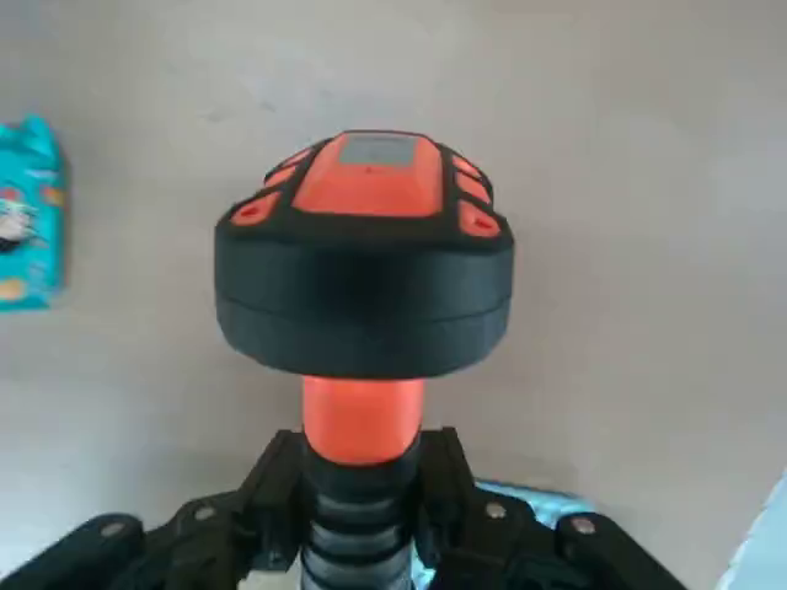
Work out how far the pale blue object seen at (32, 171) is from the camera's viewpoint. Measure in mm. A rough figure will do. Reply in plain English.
From the lens, the pale blue object seen at (32, 171) is about 292 millimeters away.

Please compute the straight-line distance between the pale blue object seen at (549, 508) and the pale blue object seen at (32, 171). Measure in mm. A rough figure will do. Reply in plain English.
The segment joining the pale blue object seen at (549, 508) and the pale blue object seen at (32, 171) has a length of 468 millimeters.

